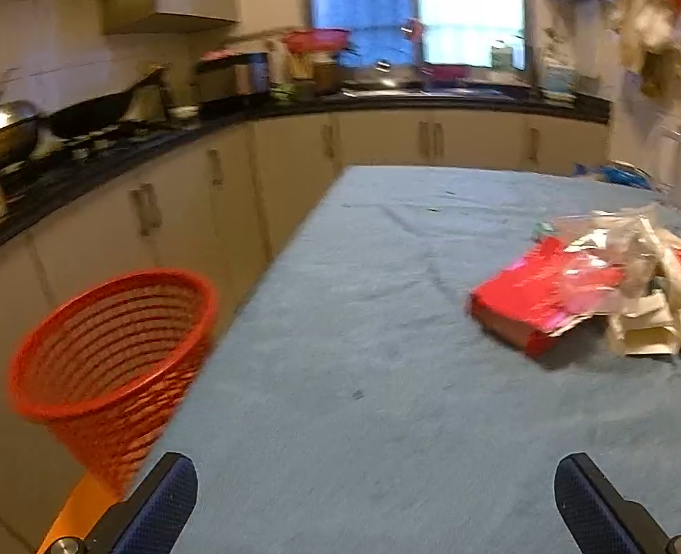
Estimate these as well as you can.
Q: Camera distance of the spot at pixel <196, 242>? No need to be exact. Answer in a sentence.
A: From the lens, the spot at pixel <196, 242> is about 135 centimetres away.
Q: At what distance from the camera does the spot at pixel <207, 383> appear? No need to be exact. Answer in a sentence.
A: From the lens, the spot at pixel <207, 383> is about 26 centimetres away.
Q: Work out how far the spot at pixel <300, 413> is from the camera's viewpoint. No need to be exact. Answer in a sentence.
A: From where the picture was taken, the spot at pixel <300, 413> is about 23 centimetres away.
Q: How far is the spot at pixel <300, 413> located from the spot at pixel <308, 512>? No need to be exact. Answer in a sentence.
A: The estimated distance from the spot at pixel <308, 512> to the spot at pixel <300, 413> is 7 centimetres.
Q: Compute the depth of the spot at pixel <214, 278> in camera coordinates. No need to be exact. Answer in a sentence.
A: The spot at pixel <214, 278> appears at a camera distance of 148 centimetres.
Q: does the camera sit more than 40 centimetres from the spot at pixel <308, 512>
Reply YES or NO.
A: NO
